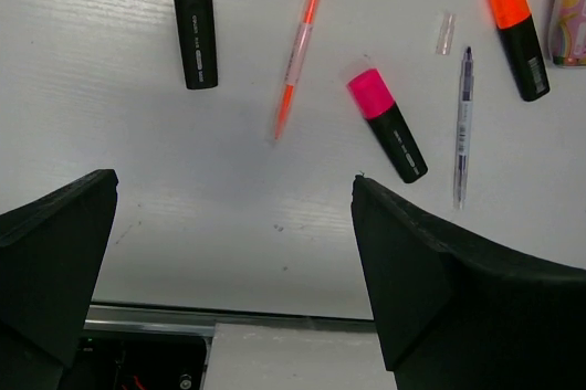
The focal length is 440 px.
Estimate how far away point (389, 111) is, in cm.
34.7
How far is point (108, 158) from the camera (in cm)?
33.5
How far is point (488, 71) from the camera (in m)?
0.369
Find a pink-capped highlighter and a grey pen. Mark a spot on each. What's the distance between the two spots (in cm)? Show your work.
Pink-capped highlighter: pixel (367, 88), depth ≈ 34.1 cm
Grey pen: pixel (466, 72), depth ≈ 36.5 cm
Gap across the image ≈ 9.2 cm
Depth gap = 36.5 - 34.1 = 2.4 cm
Total distance = sqrt(gap across the image^2 + depth gap^2) = sqrt(9.2^2 + 2.4^2) = 9.5 cm
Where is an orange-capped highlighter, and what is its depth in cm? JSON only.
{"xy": [508, 0], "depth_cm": 34.2}
